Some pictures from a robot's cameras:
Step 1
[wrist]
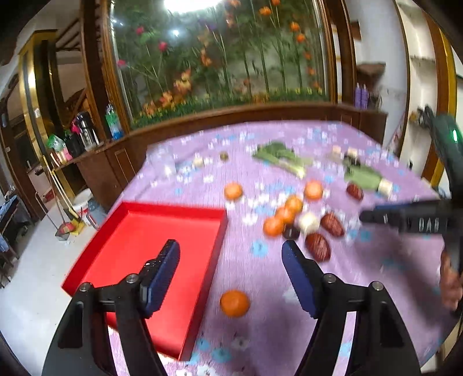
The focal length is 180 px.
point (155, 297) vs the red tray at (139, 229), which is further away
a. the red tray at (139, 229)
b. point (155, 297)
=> a
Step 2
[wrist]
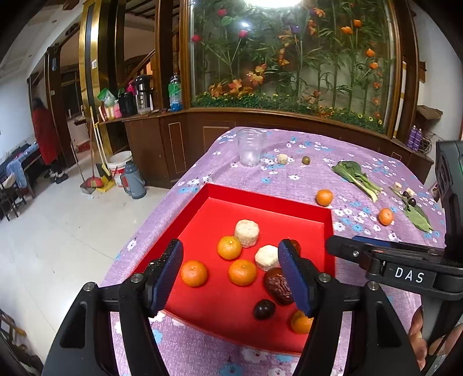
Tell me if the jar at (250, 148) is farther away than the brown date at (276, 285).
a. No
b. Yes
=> b
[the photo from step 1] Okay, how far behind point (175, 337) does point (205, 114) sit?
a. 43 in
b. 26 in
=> a
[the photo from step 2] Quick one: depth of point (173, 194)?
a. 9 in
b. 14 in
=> b
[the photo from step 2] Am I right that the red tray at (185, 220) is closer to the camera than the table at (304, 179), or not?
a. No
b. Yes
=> b
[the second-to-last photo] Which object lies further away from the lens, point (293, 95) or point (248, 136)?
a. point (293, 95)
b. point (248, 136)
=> a
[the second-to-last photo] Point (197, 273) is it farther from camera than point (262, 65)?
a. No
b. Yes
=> a
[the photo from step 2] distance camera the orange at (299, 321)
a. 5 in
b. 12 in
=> a
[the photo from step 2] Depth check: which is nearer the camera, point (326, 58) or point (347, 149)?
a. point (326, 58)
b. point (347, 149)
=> b
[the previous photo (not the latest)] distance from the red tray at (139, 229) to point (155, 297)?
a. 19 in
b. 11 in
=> b
